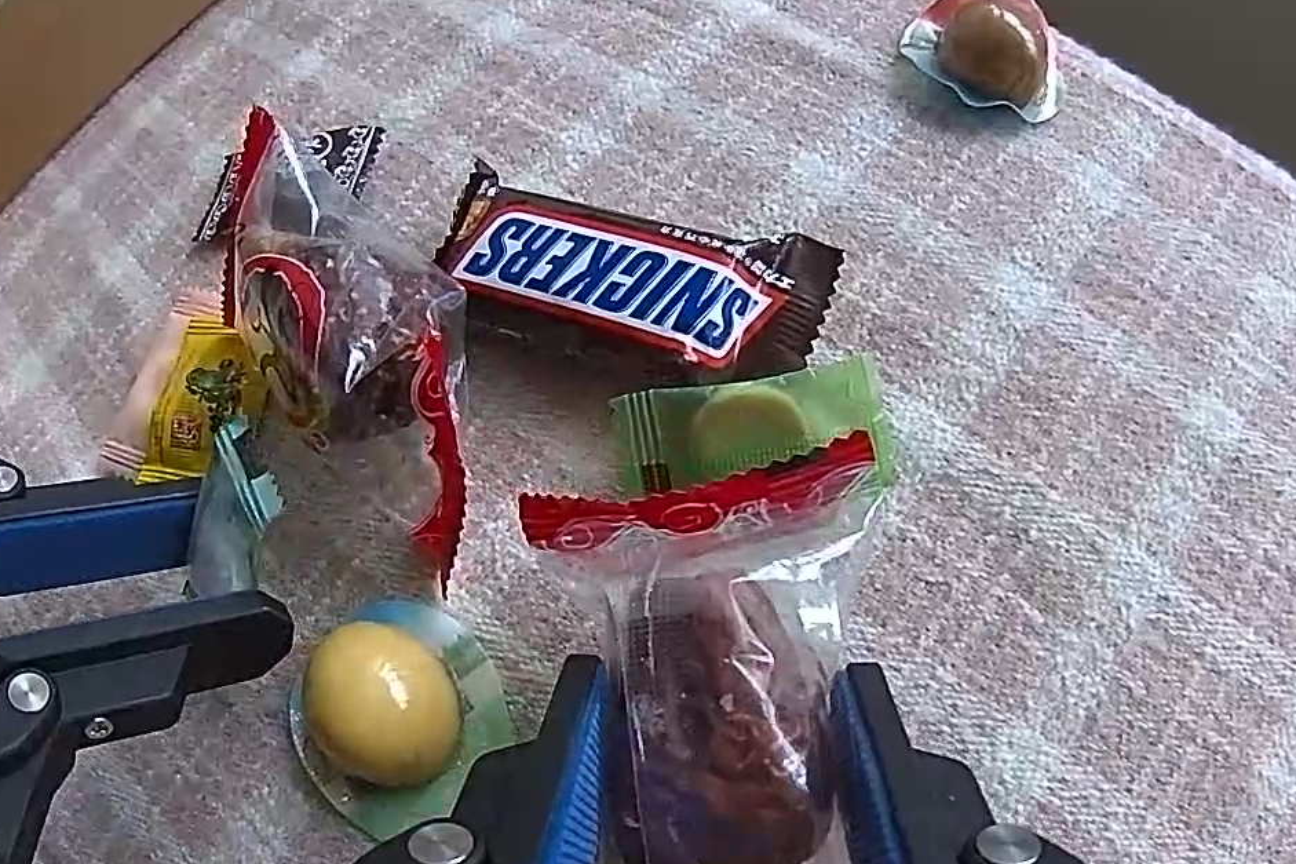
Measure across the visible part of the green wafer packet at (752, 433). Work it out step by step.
Physical size ≈ 4.7 cm
Endpoints: (619, 450), (886, 417)
Apparent size = √((886 − 619)² + (450 − 417)²) = 269 px
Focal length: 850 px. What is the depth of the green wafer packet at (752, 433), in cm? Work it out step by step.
Distance from the camera = focal length × physical size ÷ apparent size = 850 × 4.7 ÷ 269 = 14.9 cm
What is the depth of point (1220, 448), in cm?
14.7
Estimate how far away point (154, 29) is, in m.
0.21
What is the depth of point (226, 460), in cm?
13.4
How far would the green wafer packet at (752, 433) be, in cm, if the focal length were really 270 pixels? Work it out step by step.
Distance from the camera = focal length × physical size ÷ apparent size = 270 × 4.7 ÷ 269 = 4.7 cm
